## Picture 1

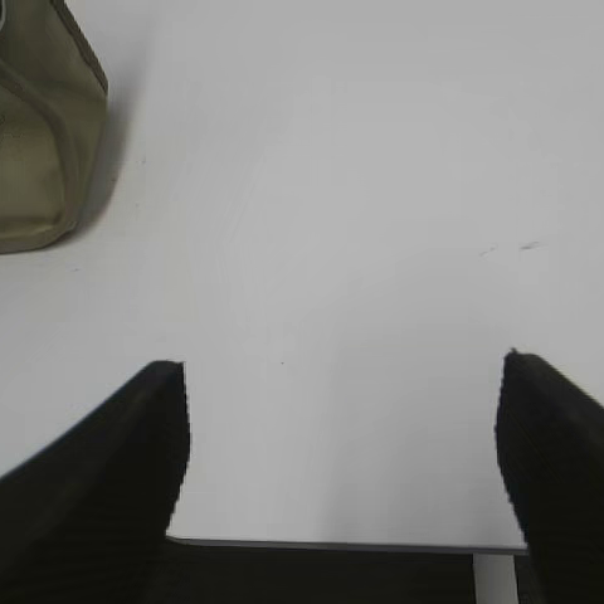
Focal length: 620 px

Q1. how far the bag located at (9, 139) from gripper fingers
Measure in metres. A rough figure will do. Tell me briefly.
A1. The bag located at (9, 139) is 0.35m away.

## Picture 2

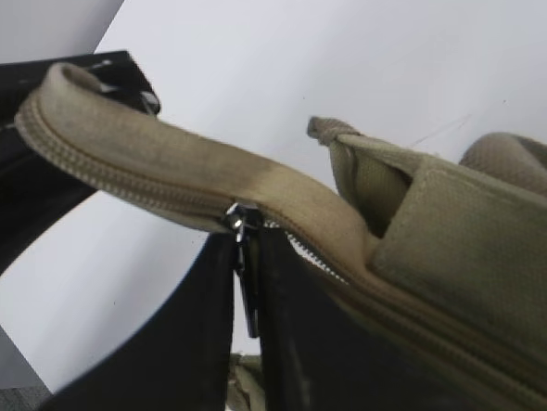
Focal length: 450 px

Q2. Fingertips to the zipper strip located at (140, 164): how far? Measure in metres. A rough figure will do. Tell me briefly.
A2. The zipper strip located at (140, 164) is 0.04m away.

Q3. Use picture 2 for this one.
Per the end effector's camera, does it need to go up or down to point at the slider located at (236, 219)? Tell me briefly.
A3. Direction: up.

